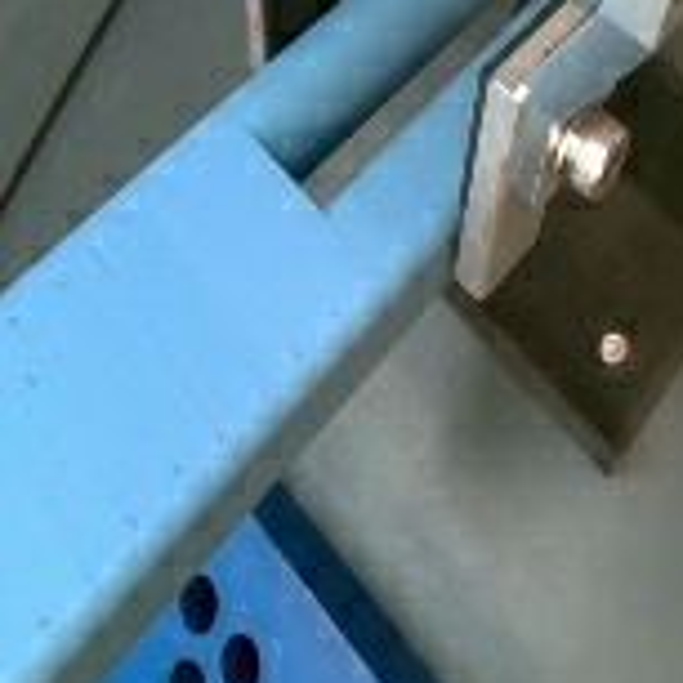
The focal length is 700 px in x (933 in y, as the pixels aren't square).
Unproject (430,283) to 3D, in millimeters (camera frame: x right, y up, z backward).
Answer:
(19, 9, -146)

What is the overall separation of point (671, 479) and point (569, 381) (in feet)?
0.160

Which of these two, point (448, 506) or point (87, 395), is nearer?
point (87, 395)

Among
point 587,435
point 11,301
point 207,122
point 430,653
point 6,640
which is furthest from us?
point 430,653

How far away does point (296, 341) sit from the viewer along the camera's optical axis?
0.425ft

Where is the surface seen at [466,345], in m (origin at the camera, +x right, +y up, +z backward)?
(0.056, -0.001, -0.317)

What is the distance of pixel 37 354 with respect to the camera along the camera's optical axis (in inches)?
4.87

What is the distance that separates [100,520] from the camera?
0.112m

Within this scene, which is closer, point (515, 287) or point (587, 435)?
point (587, 435)

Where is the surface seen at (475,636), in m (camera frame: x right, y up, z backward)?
(0.057, -0.094, -0.305)

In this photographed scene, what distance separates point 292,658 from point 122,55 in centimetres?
27.3

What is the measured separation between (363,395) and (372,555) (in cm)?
5.5

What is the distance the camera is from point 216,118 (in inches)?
5.91

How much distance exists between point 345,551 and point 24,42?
0.917ft

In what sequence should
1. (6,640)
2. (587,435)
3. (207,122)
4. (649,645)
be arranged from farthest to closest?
(649,645) → (587,435) → (207,122) → (6,640)

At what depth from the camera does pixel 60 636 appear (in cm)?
10.6

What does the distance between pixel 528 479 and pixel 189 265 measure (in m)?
0.208

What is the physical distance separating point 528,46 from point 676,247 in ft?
0.646

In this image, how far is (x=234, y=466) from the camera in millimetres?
121

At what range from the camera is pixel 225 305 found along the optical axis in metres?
0.130

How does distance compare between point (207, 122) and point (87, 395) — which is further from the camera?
point (207, 122)

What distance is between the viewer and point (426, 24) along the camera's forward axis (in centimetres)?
17.5

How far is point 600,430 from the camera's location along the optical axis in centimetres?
28.7
